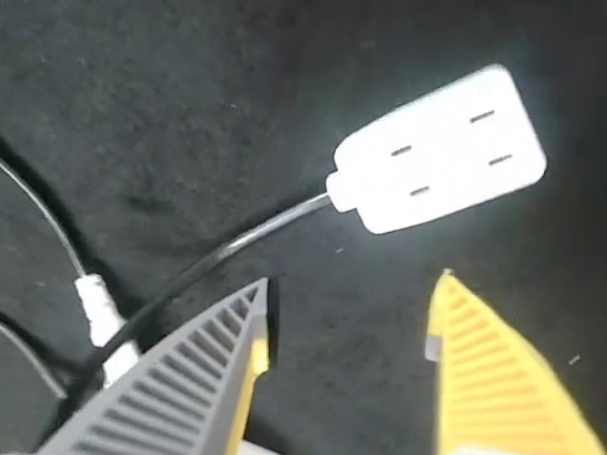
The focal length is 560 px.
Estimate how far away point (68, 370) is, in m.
0.204
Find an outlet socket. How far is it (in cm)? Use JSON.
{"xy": [440, 155], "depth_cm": 14.3}
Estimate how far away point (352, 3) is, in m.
0.160
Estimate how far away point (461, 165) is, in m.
0.142
